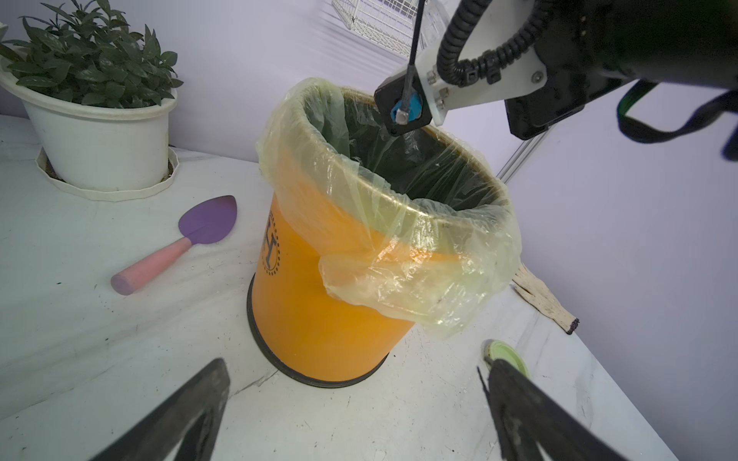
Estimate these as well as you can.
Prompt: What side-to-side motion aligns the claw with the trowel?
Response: Estimate: 0.252m to the left.

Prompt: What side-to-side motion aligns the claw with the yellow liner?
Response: Estimate: 0.023m to the right.

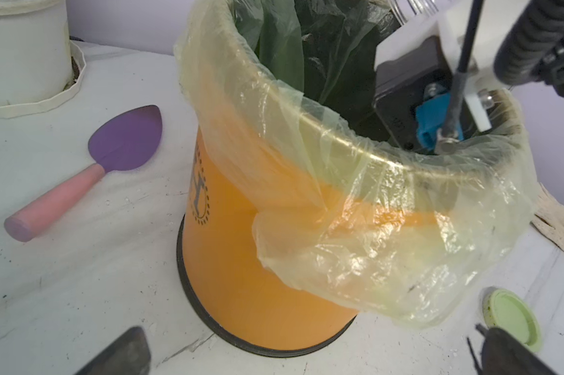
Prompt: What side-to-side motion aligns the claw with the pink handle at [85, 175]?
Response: Estimate: 0.253m to the left.

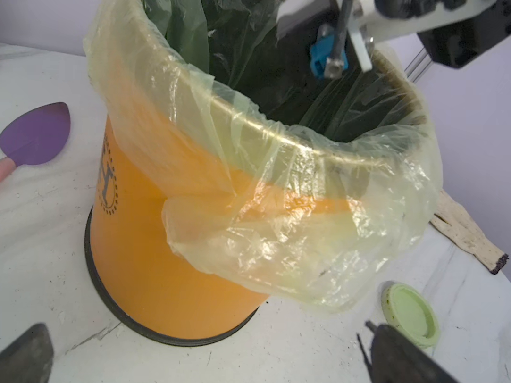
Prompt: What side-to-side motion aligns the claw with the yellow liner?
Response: Estimate: 0.032m to the right.

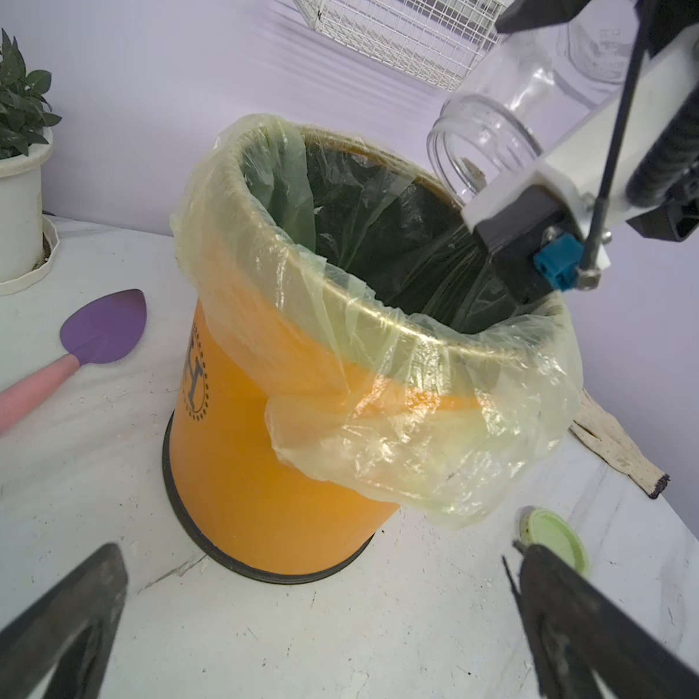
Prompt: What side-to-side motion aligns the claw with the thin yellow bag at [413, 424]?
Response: Estimate: 0.033m to the right.

